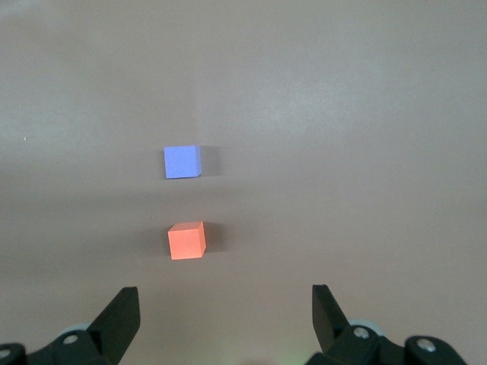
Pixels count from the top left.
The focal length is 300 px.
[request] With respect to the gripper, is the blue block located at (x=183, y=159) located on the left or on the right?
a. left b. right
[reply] a
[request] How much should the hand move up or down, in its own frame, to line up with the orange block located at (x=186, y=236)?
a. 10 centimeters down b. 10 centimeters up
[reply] a
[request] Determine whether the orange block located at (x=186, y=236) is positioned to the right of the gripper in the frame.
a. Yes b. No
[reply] b
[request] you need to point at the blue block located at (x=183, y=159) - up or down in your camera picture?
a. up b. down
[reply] a
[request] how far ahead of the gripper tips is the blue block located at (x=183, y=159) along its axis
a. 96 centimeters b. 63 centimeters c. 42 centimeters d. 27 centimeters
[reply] c
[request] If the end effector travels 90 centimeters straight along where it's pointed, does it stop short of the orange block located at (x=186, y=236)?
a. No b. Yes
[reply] a
